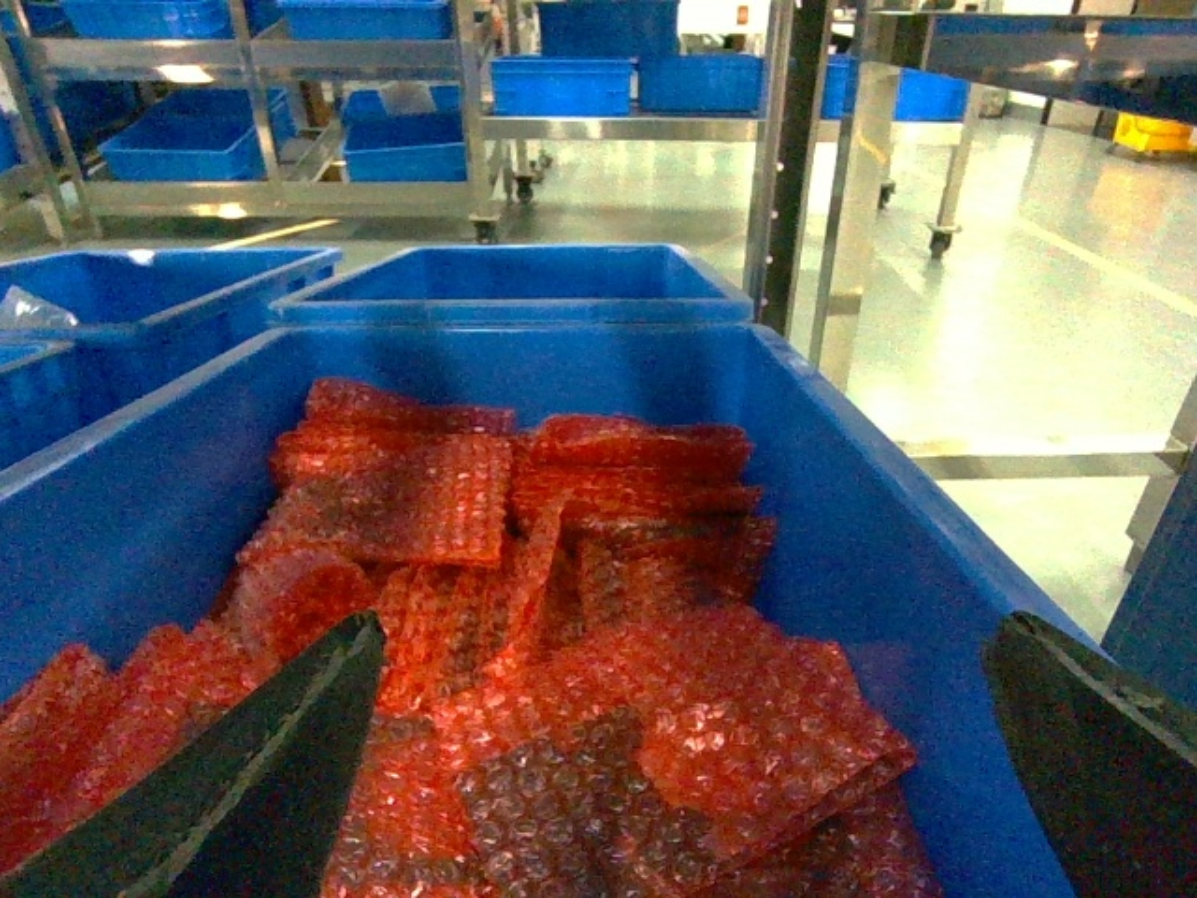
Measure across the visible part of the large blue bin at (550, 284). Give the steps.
Real size ≈ 34.4 cm
Edges: (320, 284), (730, 284)
Size in pixels = 730 − 320 = 410 px
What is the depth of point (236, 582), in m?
0.407
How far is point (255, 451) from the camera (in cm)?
44.3
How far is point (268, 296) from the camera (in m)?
0.732
